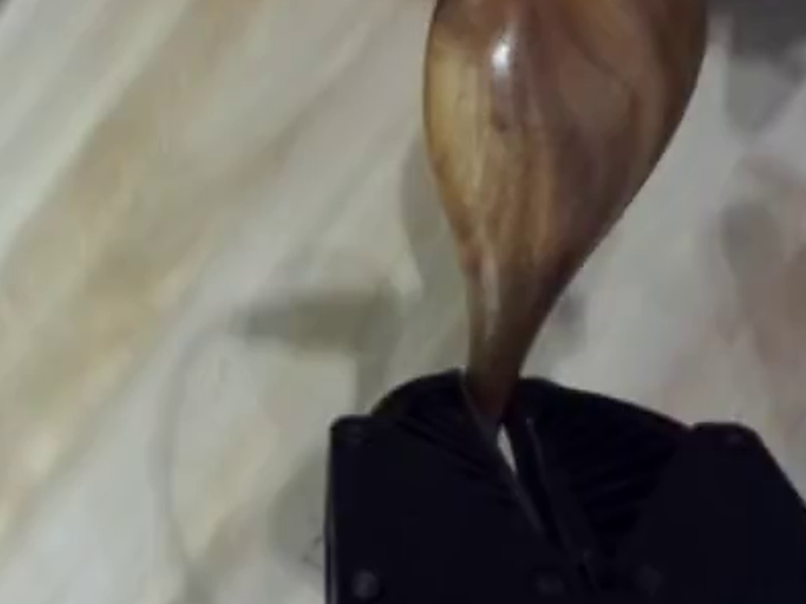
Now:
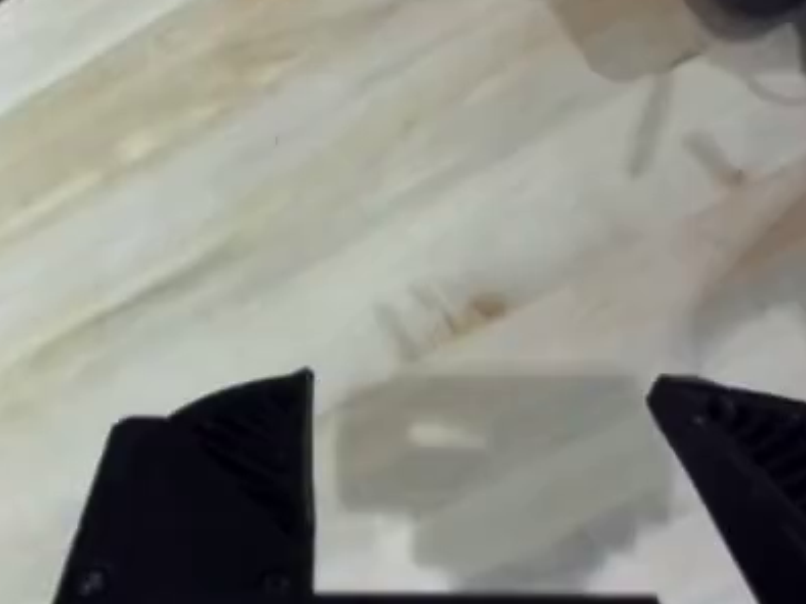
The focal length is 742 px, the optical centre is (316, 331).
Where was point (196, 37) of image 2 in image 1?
[59, 277]
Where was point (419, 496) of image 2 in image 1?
out of view
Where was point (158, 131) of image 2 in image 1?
[61, 420]
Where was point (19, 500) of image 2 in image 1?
out of view
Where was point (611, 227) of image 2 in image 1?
[699, 321]
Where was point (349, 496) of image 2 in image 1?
out of view
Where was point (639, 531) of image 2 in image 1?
out of view
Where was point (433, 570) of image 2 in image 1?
out of view
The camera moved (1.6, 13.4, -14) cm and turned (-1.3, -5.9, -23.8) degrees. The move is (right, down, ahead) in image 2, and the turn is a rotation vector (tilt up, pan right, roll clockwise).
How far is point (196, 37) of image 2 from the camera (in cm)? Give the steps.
Same point in image 1: (59, 277)
Lens distortion: small
Without the rotation = (59, 277) rotated by (1.3, 5.9, 23.8) degrees = (185, 181)
Parallax in y = 181 - 37 = 144 px
Pixels from centre = 181 - 331 = -150 px
Depth = (focal length · move down - pixels from centre · move ahead) / parallax = (742 · 13.4 - (-150) · (-14)) / 144 = (9942.8 - 2100) / 144 = 7842.8 / 144 = 54.5 cm
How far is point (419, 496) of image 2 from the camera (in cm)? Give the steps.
Same point in image 1: out of view, so can't triangulate
Estimated depth ≈ 47.0 cm
